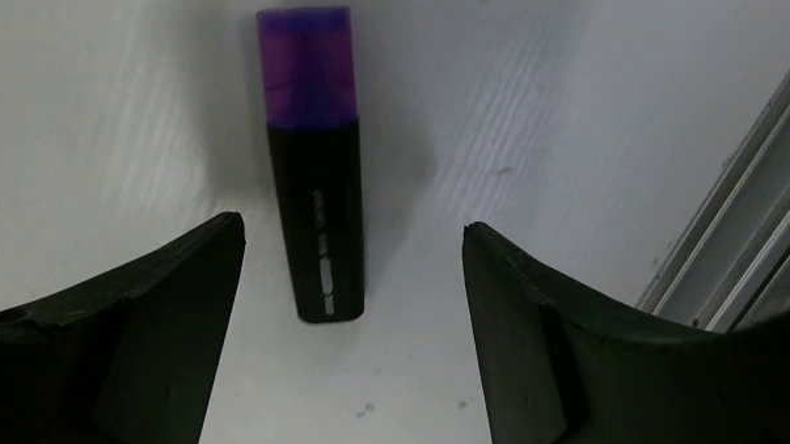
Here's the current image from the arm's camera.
To line up with the purple cap, the gripper must shift left.
The remaining forward travel before the fingers are even with the purple cap is 1.3 inches.
